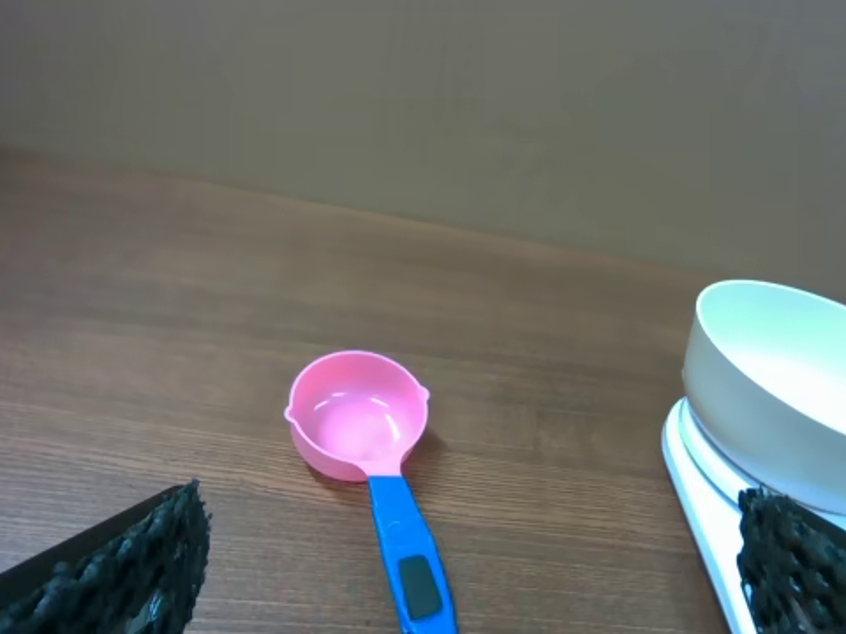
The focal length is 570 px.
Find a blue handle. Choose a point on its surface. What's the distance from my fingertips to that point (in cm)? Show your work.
Where the fingertips would meet: at (479, 520), depth ~ 9.5 cm
Blue handle: at (420, 589), depth ~ 24.8 cm
Ahead = object depth - fingertip depth = 24.8 - 9.5 = 15.3 cm
Right of the fingertips ~ -2.7 cm
Down from the fingertips ~ 8.4 cm
Total distance = sqrt(ahead**2 + right**2 + down**2) = sqrt(15.3**2 + (-2.7)**2 + 8.4**2) = 17.7 cm
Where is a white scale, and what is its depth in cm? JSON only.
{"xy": [709, 481], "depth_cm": 32.8}
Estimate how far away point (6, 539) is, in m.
0.244
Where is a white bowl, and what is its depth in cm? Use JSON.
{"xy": [820, 367], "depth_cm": 39.3}
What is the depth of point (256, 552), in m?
0.264
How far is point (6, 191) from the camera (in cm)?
49.1
